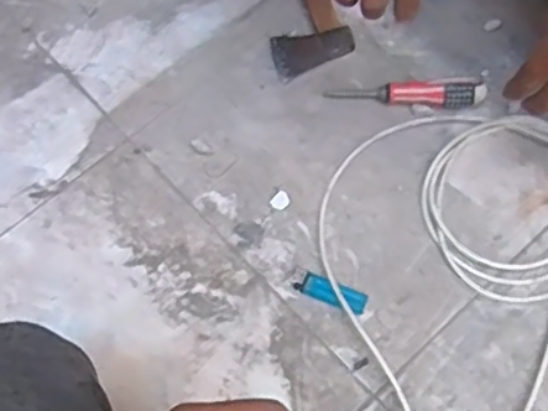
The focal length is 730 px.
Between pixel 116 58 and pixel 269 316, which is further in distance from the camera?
pixel 116 58

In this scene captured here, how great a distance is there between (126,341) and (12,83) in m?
0.35

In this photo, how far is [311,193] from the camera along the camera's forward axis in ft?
2.68

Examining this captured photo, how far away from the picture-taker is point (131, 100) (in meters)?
0.87

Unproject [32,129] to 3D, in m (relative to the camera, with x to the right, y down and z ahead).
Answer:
(-0.284, -0.090, 0.848)

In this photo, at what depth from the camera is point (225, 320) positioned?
760 mm

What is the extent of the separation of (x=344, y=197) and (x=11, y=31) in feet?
1.52

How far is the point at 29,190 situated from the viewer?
0.82m

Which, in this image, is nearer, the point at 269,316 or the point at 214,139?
the point at 269,316

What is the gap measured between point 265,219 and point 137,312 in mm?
170

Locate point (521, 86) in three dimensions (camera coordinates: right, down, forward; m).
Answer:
(0.212, -0.102, 0.632)

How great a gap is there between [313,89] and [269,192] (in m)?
0.14

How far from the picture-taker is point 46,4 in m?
0.92

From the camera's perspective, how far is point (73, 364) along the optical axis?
398mm

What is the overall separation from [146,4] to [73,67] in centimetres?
12.6

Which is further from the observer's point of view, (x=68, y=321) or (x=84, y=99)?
(x=84, y=99)

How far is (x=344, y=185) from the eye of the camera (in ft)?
2.70

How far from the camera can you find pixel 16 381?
14.47 inches

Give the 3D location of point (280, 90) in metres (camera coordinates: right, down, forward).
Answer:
(0.007, -0.137, 0.870)

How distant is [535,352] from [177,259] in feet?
1.25

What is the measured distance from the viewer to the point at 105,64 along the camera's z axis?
0.88m
